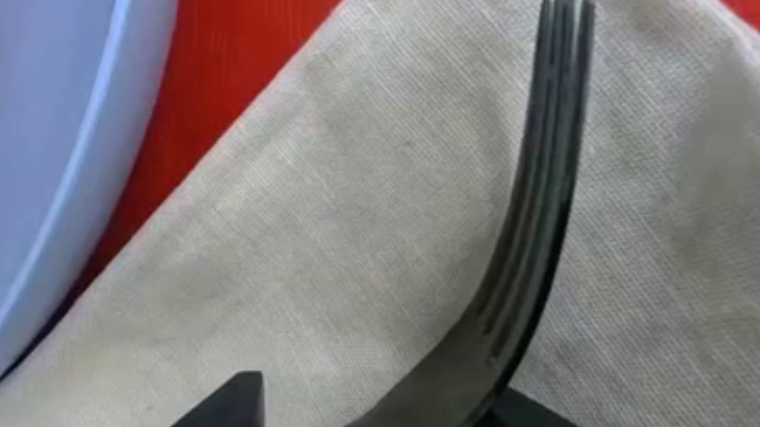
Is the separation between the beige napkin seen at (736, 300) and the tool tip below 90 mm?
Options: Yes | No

Yes

